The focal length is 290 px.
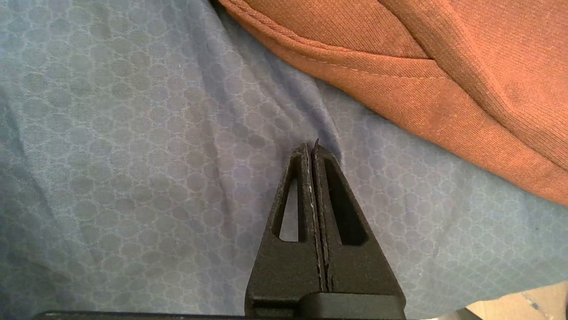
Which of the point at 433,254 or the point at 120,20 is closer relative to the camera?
the point at 120,20

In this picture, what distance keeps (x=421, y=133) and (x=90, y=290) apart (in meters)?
0.156

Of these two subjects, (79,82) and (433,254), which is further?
(433,254)

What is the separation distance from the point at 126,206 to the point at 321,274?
83 mm

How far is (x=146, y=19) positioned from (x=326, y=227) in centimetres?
10.2

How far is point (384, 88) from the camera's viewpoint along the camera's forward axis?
121mm

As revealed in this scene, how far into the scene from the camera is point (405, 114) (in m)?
0.127

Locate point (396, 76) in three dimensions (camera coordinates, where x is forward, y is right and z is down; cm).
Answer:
(12.1, 4.7, -3.7)

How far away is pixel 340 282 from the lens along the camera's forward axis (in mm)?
71

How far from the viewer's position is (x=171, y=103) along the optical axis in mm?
116

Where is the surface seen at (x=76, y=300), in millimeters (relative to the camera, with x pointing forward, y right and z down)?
(112, -81, 53)

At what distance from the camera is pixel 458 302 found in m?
0.151

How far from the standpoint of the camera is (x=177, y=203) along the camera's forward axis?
0.389ft

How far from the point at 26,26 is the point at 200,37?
0.060 meters

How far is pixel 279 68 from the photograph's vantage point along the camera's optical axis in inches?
4.89

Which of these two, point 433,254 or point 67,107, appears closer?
point 67,107

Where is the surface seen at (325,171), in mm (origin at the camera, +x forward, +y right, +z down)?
(111, 16, 3)

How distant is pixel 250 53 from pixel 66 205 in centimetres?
9.4

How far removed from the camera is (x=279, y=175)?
125 millimetres

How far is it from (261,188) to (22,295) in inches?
3.86

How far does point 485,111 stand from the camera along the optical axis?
0.139m
